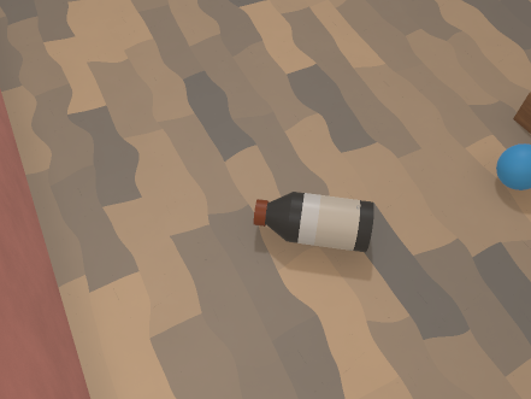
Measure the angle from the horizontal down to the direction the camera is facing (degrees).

55

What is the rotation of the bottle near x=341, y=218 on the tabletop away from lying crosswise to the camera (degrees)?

9

